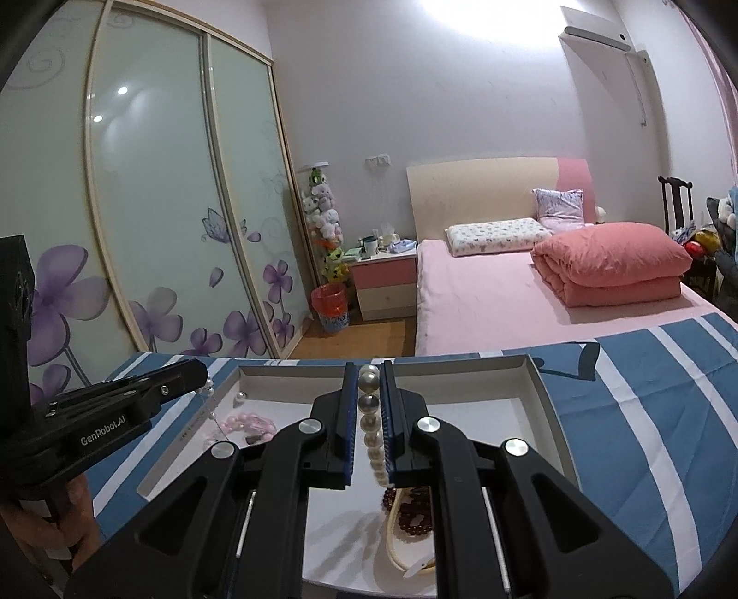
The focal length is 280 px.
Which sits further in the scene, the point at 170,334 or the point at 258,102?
the point at 258,102

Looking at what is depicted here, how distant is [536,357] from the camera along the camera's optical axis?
0.925 feet

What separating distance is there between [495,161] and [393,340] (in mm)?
1469

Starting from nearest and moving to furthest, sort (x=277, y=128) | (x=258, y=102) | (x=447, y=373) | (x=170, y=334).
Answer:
(x=447, y=373), (x=170, y=334), (x=258, y=102), (x=277, y=128)

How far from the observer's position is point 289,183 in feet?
6.745

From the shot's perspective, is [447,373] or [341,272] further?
[341,272]

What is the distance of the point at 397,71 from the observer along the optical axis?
163.0 centimetres

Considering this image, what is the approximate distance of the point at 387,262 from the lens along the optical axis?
188.7 centimetres

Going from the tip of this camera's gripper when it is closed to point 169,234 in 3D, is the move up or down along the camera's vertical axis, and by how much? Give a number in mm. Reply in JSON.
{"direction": "up", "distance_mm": 317}

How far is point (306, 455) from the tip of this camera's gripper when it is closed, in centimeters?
6.5

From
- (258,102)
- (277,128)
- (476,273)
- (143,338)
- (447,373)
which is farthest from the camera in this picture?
(277,128)

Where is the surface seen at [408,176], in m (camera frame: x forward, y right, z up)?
(1.921, 0.292, 0.894)

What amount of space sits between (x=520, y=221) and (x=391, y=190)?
973 mm

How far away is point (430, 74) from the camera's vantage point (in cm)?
160.0

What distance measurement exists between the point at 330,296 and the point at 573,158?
218.1 centimetres

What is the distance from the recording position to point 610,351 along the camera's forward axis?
0.245 meters

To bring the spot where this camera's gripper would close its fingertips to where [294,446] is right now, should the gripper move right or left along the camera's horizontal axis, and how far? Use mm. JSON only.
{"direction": "left", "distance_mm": 20}

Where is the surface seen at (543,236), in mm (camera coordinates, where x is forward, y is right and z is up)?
(1453, 1052, 378)

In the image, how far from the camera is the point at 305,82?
1767 mm

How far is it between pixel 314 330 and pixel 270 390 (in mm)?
1835

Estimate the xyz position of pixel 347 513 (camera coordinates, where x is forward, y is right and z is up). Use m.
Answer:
(0.165, -0.015, -0.156)

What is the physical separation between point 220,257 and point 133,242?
547mm

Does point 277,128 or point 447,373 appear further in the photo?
point 277,128

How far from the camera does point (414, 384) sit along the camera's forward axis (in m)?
0.271

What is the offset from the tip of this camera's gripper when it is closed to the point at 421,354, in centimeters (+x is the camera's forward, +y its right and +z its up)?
(76.2, 16.9, -14.0)

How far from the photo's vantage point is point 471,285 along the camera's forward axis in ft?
4.105

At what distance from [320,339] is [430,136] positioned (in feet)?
5.510
